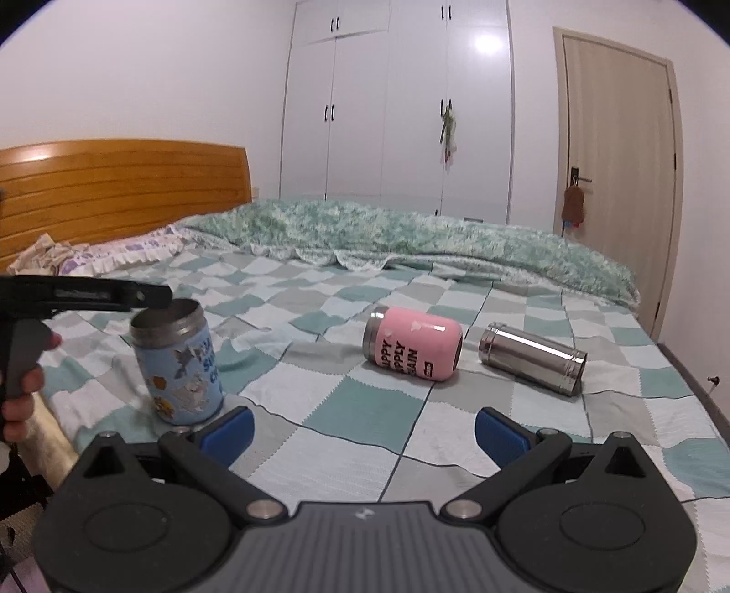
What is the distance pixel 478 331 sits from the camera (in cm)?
57.1

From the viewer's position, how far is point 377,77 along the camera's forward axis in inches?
74.42

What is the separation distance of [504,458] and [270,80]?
2.827 metres

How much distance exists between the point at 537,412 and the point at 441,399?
0.115 m

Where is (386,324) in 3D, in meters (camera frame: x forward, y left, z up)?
(0.417, -0.025, 0.007)

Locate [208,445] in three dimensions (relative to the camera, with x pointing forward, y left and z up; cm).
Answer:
(9.4, 5.0, -3.7)

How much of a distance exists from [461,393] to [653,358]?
1.261 feet

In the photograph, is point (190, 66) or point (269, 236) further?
point (190, 66)

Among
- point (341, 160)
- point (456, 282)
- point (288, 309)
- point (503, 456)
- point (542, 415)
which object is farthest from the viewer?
point (341, 160)

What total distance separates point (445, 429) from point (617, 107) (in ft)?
7.724

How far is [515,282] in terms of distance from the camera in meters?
0.854

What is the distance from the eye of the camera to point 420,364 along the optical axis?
402mm

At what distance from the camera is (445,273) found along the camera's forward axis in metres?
0.910

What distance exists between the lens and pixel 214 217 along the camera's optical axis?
4.350 ft

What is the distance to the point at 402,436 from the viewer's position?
309mm

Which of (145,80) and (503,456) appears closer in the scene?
(503,456)

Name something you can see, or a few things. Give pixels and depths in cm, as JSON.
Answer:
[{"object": "green patterned quilt", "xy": [410, 237], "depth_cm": 102.6}, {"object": "blue cartoon-print steel cup", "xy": [180, 364], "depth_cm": 27.0}, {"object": "wooden headboard", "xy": [118, 183], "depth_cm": 116.8}, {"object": "door", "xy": [616, 158], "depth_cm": 147.1}, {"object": "pink cup", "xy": [412, 347], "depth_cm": 40.1}]

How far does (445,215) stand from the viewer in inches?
81.07
